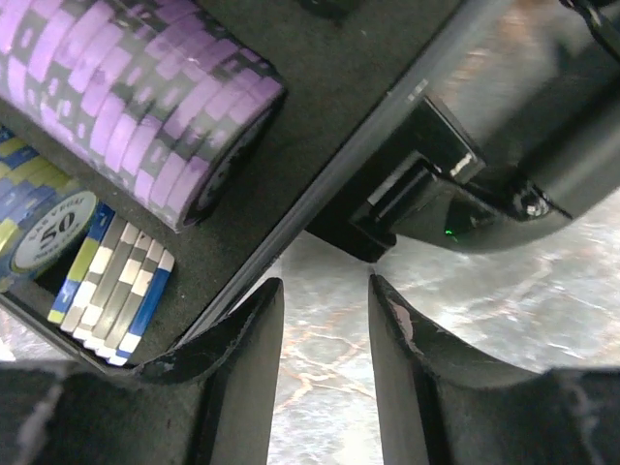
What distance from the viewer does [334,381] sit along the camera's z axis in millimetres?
176

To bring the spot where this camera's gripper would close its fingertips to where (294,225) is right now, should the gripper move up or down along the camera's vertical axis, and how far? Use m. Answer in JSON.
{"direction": "up", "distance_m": 0.021}

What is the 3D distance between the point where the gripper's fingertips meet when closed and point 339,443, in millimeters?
89

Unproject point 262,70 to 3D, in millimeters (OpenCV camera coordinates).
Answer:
(-11, -37, 95)

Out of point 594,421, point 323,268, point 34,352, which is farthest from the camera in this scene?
point 34,352

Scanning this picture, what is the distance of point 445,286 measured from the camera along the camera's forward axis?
0.472 ft

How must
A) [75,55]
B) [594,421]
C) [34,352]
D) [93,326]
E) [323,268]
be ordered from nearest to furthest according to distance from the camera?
[594,421] → [75,55] → [93,326] → [323,268] → [34,352]

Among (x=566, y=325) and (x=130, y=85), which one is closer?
(x=130, y=85)

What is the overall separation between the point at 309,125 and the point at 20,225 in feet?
0.251

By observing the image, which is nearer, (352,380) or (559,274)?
(559,274)

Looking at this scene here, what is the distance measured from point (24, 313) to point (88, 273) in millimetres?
27

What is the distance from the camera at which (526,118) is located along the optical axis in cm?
10.9

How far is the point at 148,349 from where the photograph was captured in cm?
14.0

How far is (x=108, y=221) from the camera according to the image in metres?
0.125

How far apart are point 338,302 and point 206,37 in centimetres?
10.2

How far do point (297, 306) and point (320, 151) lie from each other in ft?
0.257

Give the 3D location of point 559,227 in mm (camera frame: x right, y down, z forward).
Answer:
(69, -1, 111)

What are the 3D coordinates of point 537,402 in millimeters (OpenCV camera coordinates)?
(21, 16, 37)

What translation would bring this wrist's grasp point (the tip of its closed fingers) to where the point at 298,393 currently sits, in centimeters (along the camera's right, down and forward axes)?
(-1.0, 5.2, 3.6)

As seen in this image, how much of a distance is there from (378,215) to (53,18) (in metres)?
0.087

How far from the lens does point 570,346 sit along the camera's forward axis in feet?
0.460

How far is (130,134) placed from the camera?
9.1 centimetres

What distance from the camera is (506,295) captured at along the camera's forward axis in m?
0.139

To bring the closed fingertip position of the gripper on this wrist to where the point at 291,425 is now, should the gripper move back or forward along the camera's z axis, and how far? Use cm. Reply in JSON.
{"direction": "forward", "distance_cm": 4.6}

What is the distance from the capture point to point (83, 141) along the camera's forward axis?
3.69 inches

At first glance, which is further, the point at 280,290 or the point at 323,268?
the point at 323,268

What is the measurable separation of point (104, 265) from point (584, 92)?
0.136m
